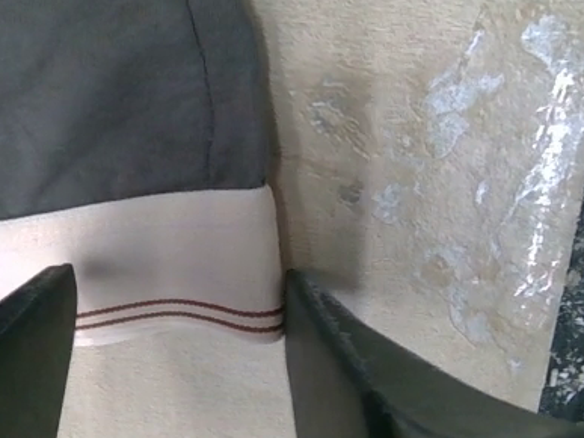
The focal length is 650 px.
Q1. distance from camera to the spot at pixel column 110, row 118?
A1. 5.6 in

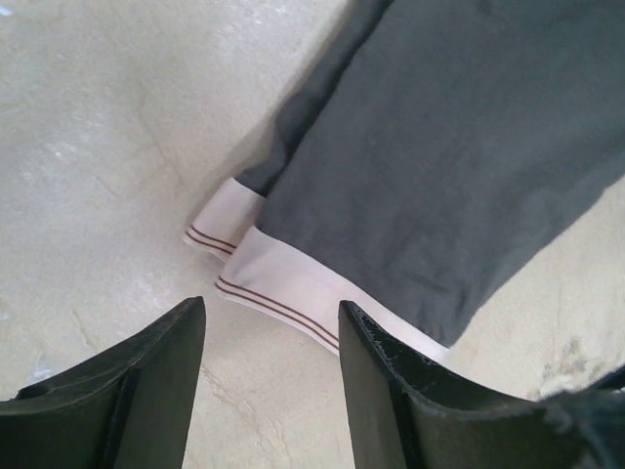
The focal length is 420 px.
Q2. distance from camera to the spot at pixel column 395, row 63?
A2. 7.2 in

